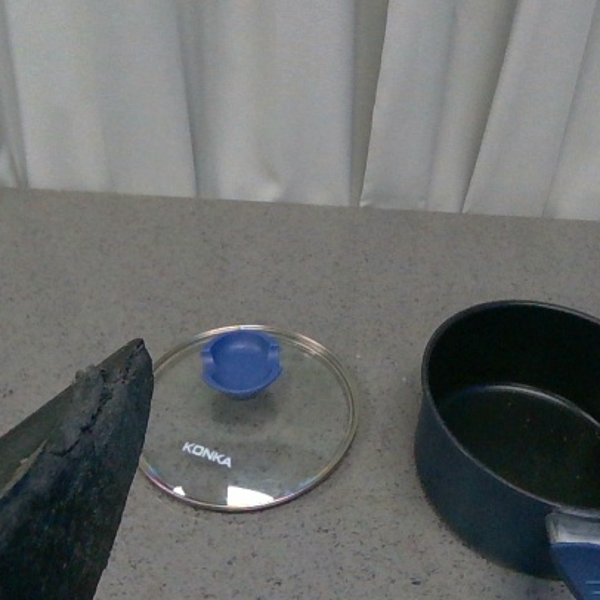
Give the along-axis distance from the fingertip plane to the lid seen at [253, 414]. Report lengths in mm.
244 mm
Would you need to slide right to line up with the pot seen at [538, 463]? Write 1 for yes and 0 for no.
1
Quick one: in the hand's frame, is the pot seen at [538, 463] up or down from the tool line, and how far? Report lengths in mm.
267 mm down
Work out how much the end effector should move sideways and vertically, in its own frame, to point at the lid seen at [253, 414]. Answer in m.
0.074 m to the left / 0.258 m down
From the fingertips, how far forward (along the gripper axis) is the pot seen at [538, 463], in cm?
20.6 cm
